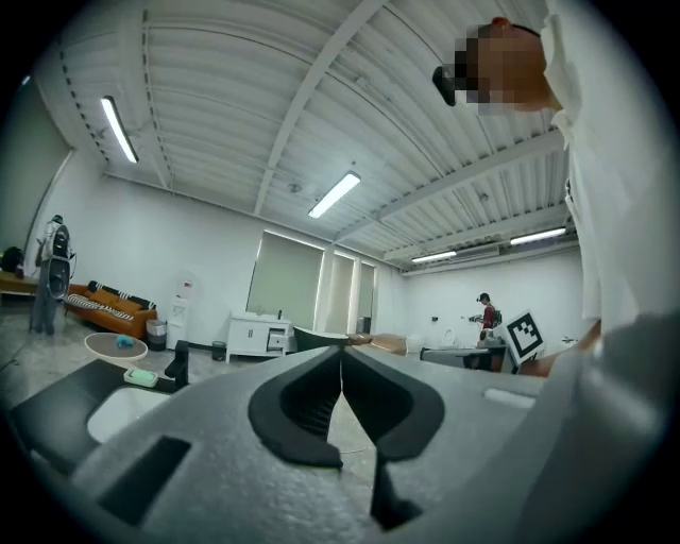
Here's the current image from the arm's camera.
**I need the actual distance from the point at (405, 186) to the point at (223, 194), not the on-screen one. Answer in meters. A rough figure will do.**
3.3 m.

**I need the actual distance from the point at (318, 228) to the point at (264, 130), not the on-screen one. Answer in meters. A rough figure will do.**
2.4 m.

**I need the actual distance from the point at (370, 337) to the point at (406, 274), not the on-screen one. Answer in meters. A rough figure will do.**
2.8 m.

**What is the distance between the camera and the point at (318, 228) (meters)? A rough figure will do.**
3.7 m.

